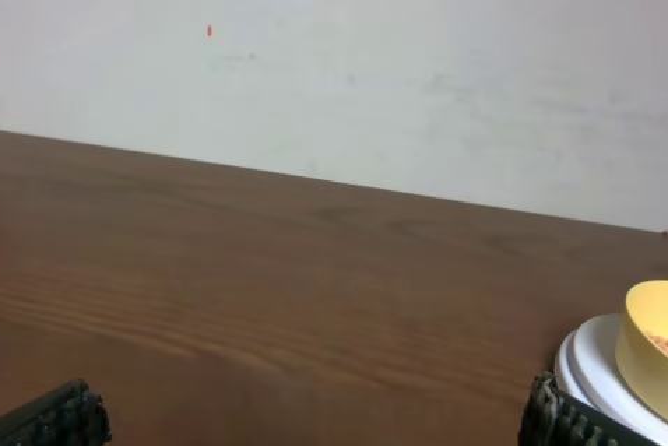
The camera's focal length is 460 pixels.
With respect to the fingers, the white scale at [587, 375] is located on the right.
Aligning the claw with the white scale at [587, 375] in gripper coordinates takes 182mm to the right and 135mm down.
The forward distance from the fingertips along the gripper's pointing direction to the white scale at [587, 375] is 165mm.
